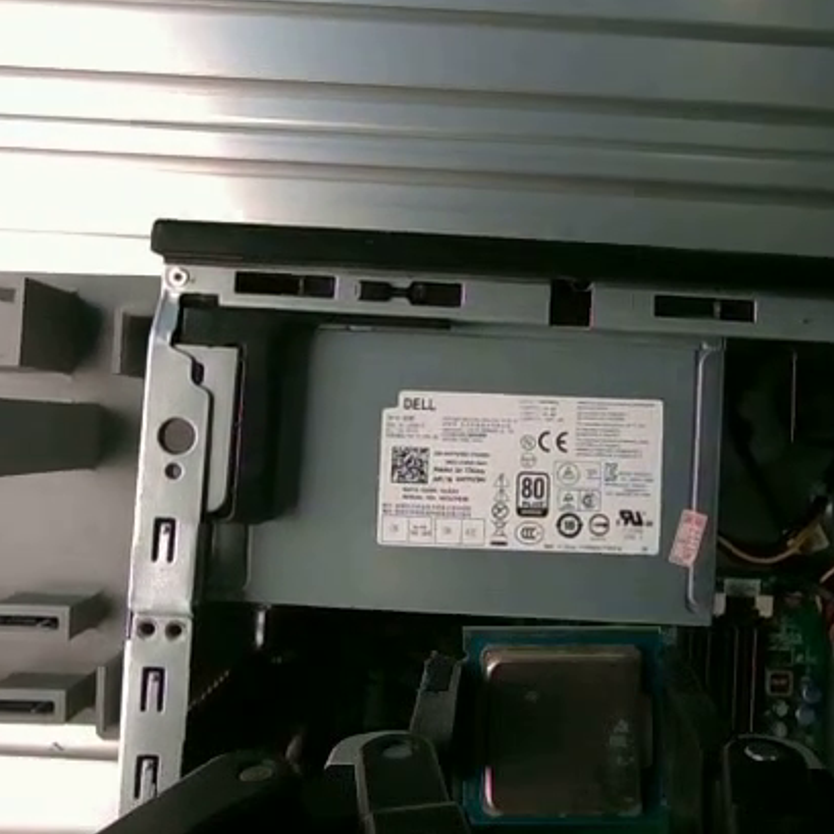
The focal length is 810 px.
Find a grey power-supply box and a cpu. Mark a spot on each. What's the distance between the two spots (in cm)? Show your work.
Grey power-supply box: pixel (504, 476), depth ≈ 22.2 cm
Cpu: pixel (559, 724), depth ≈ 15.1 cm
Gap in the image plane ≈ 4.0 cm
Depth gap = 22.2 − 15.1 = 7.1 cm
Distance = √(gap in the image plane² + depth gap²) = √(4.0² + 7.1²) = 8.1 cm
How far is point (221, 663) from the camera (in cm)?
26.1
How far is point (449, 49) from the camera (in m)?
0.39
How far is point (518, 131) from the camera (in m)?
0.39
